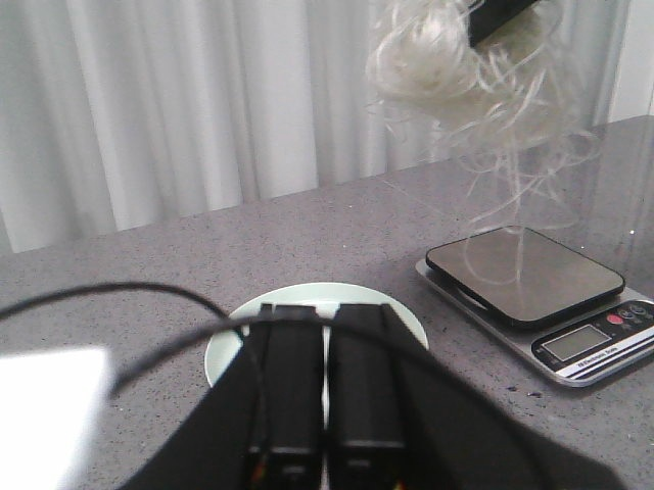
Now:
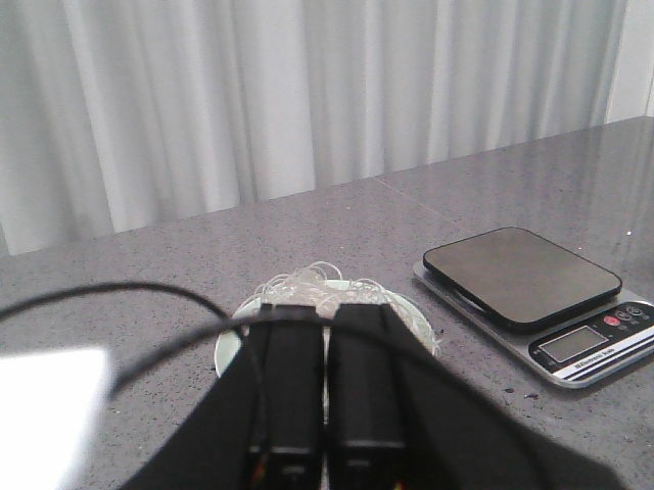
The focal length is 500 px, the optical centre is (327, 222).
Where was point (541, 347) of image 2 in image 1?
[544, 346]
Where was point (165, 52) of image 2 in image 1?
[167, 50]
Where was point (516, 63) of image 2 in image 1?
hidden
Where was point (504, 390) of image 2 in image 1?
[507, 388]
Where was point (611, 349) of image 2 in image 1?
[614, 348]
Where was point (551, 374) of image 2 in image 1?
[554, 372]
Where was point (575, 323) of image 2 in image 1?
[579, 321]
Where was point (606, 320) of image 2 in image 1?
[609, 318]
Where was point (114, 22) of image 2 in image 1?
[118, 20]
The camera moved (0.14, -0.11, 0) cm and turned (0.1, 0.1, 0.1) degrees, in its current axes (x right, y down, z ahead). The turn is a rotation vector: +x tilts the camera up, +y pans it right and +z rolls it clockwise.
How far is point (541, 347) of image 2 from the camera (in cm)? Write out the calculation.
Same point in image 1: (544, 346)
Lens distortion: small
With the camera's turn undone = (544, 346) rotated by (-0.1, -0.1, -0.1) degrees = (543, 346)
Shift in x = 543 - 541 = 2 px, too small to triangulate
Depth by eye ~ 39.8 cm
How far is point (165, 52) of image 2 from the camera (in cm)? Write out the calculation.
Same point in image 1: (167, 50)
Lens distortion: small
With the camera's turn undone = (167, 50) rotated by (-0.1, -0.1, -0.1) degrees = (166, 51)
Shift in x = 166 - 165 = 1 px, too small to triangulate
Depth by eye ~ 66.3 cm
